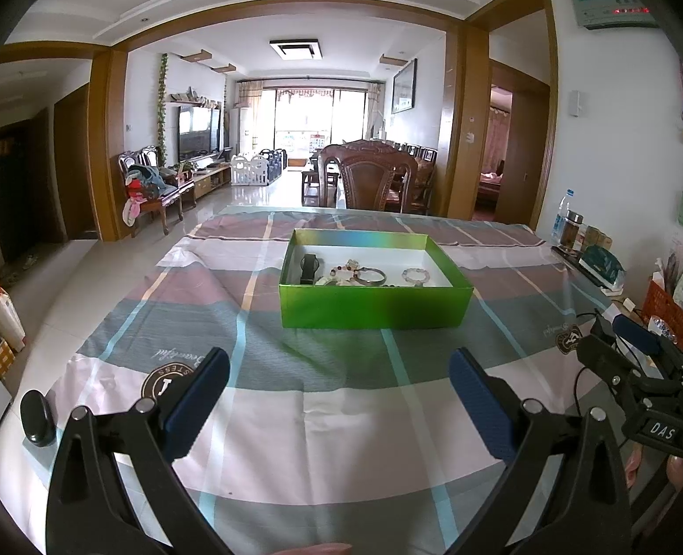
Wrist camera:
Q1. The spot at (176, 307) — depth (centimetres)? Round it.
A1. 38 cm.

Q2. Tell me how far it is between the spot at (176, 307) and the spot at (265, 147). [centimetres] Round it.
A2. Looks like 587 cm.

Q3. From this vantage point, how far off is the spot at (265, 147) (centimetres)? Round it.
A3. I'd estimate 530 cm.

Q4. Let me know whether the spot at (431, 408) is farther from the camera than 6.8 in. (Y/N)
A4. Y

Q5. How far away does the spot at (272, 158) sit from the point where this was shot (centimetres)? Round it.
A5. The depth is 471 cm.

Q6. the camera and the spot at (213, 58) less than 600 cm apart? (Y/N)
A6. Y

